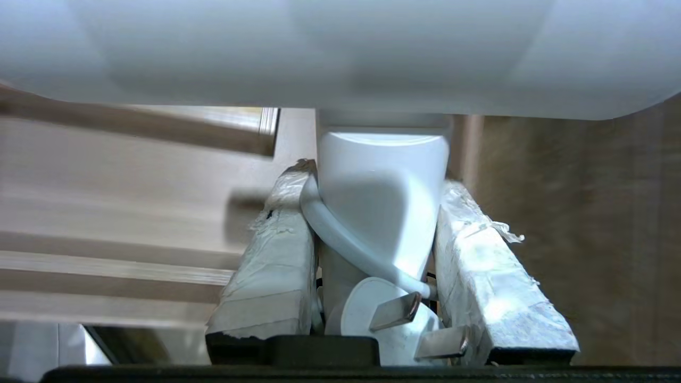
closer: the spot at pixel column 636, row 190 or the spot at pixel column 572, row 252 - The spot at pixel column 636, row 190.
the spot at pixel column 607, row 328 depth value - 334 mm.
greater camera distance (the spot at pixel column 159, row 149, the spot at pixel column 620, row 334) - The spot at pixel column 159, row 149.
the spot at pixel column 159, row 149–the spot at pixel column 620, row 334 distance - 574 mm.
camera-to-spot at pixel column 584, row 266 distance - 365 mm.
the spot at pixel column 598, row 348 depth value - 339 mm.
